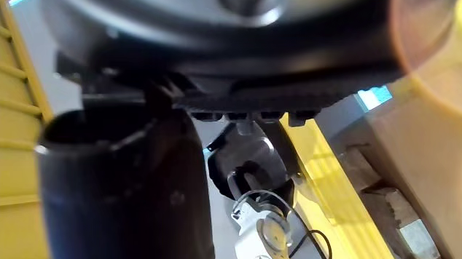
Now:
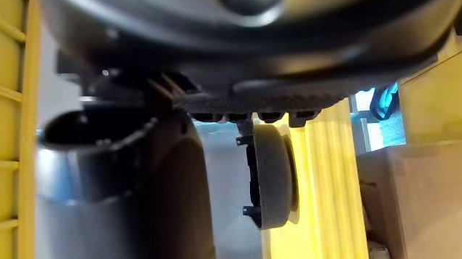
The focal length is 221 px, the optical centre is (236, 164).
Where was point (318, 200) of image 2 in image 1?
[319, 174]
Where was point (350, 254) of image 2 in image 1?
[350, 196]
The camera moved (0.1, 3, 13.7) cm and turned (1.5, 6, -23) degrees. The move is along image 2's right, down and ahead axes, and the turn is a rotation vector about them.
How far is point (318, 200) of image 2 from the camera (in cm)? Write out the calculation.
Match in image 1: (319, 174)
Lens distortion: small
With the camera's turn undone = (319, 174) rotated by (-1.5, -6, 23) degrees = (283, 206)
Disparity in x = 283 - 318 = -35 px
Pixels from centre = 283 - 236 = 47 px
Depth = (focal length × move right - pixels from centre × move ahead) / disparity = (221 × 0.1 - 47 × 13.7) / (-35) = (22.1 - 643.9) / (-35) = -621.8 / (-35) = 17.8 cm
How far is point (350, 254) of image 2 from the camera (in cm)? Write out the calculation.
Match in image 1: (350, 196)
Lens distortion: small
With the camera's turn undone = (350, 196) rotated by (-1.5, -6, 23) degrees = (302, 236)
Disparity in x = 302 - 350 = -48 px
Pixels from centre = 302 - 236 = 66 px
Depth = (focal length × move right - pixels from centre × move ahead) / disparity = (221 × 0.1 - 66 × 13.7) / (-48) = (22.1 - 904.2) / (-48) = -882.1 / (-48) = 18.4 cm
